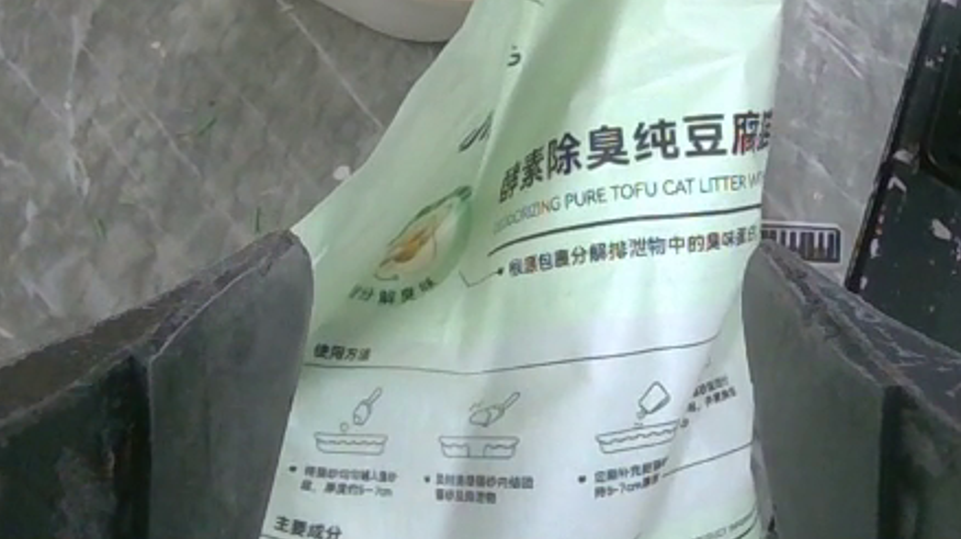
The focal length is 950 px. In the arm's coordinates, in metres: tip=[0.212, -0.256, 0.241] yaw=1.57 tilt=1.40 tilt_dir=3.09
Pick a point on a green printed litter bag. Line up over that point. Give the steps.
Green printed litter bag: pixel (516, 511)
Where the gripper would land: (407, 421)
Error right in the picture ≈ 0.026 m
Error up in the picture ≈ -0.024 m
Picture right, in the arm's axes = (cos(yaw), sin(yaw)) = (cos(1.57), sin(1.57)) = (0.001, 1.000)
Picture up, in the arm's axes = (-sin(yaw), cos(yaw)) = (-1.000, 0.001)
Move = error right × picture right + error up × picture up = 0.026 × (0.001, 1.000) + (-0.024) × (-1.000, 0.001) = (0.024, 0.026) m
Target = tip + move = (0.212, -0.256) + (0.024, 0.026) = (0.236, -0.230) m
Distance to move = √(0.024² + 0.026²) = 0.035 m
Lined up before the move (within 0.02 m)? 0.035 ≥ 0.02, so no
